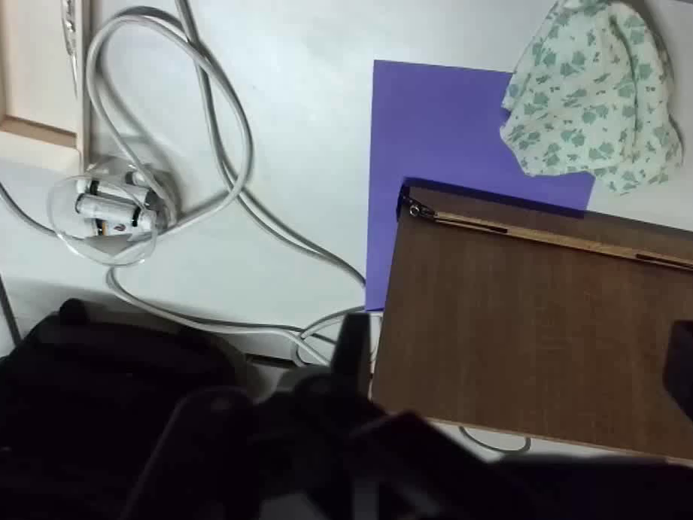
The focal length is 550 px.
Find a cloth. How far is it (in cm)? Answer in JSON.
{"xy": [592, 97], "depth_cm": 54.8}
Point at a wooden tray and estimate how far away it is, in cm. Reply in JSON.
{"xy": [16, 139], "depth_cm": 61.3}
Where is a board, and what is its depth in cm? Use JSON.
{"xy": [551, 308], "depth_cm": 59.6}
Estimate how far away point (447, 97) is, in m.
0.592
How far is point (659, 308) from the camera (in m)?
0.619
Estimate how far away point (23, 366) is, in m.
0.733
